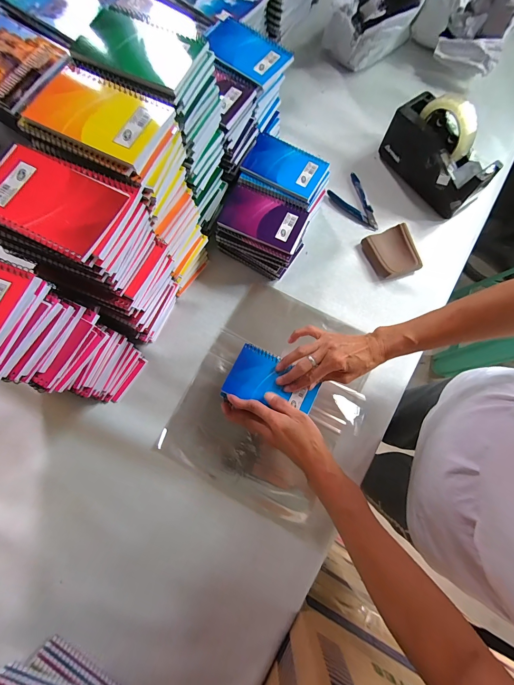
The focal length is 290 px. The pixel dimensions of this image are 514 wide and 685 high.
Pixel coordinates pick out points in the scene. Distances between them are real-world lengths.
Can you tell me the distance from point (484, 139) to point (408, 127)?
0.805 feet

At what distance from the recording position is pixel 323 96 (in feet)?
2.12

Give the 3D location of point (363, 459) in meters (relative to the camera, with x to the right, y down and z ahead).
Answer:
(0.172, 0.188, 0.474)

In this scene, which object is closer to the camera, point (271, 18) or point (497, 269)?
point (271, 18)

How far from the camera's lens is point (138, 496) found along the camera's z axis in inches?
18.04

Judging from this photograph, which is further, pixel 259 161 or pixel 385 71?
pixel 385 71

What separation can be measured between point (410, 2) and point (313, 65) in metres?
0.20

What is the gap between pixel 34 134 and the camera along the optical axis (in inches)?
11.80

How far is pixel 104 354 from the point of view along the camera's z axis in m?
0.40

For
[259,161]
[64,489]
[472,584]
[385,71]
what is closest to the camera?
[472,584]

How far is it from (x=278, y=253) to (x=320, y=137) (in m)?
0.33

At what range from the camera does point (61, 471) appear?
0.46 metres

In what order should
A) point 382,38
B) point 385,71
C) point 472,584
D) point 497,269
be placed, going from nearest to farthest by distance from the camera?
point 472,584 → point 382,38 → point 385,71 → point 497,269

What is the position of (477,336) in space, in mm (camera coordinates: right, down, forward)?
(279, -8, 373)

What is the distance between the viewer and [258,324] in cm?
53.2

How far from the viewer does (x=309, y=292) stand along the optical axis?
53.7 cm

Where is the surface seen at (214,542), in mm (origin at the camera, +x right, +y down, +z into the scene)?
(-63, 301, 444)

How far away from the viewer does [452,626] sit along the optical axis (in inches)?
10.82

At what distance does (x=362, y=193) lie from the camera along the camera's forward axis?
1.884 ft

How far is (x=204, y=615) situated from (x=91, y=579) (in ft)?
0.57

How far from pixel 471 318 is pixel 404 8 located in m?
0.65

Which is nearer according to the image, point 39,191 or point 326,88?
point 39,191

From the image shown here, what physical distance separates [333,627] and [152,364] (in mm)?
481
